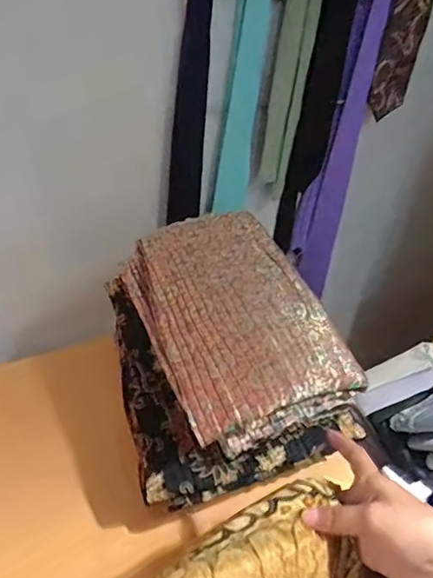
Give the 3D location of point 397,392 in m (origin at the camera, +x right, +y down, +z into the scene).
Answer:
(0.345, 0.195, 1.002)

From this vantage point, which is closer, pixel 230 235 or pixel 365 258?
pixel 230 235

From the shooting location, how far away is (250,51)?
0.728 m

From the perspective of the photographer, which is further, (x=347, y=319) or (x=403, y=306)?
(x=347, y=319)

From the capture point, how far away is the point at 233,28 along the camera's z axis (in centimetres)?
70.0

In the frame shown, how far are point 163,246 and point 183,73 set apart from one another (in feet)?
0.840

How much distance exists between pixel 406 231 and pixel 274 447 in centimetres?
76.6

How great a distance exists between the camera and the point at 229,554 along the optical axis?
352 millimetres

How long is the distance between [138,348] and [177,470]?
0.153 m

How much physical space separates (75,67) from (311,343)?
2.315ft

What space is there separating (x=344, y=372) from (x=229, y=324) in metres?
0.130

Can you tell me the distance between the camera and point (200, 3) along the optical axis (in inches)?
25.97

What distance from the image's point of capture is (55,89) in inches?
37.78

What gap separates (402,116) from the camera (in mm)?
1056

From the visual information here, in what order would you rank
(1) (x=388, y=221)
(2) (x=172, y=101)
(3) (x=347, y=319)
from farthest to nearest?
(3) (x=347, y=319), (1) (x=388, y=221), (2) (x=172, y=101)

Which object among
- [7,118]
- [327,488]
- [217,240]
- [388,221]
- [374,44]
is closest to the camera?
[327,488]

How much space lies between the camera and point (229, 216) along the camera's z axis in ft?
2.224

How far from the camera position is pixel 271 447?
0.582 metres

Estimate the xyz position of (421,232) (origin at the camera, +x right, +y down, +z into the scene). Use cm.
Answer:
(45.4, -12.5, 115.0)

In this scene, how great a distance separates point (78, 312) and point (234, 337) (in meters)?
0.492

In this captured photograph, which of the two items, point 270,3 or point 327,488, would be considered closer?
point 327,488

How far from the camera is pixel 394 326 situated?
4.519 feet

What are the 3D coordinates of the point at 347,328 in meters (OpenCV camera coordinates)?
(0.371, 0.112, 1.486)
